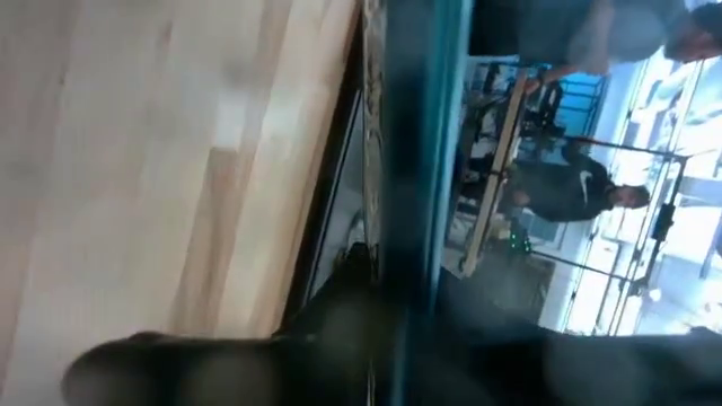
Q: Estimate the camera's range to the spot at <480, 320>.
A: About 6.5 centimeters from the camera.
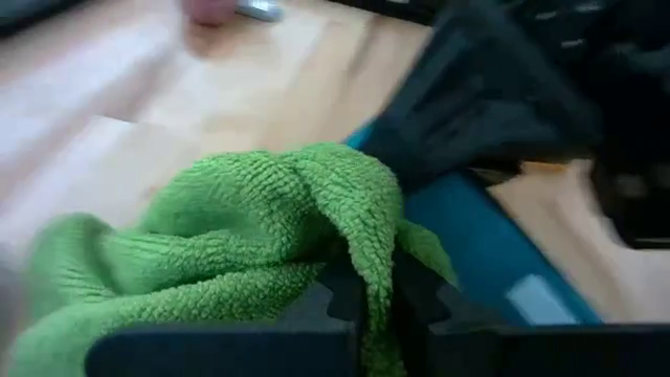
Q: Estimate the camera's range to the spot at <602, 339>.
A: About 3.5 centimeters from the camera.
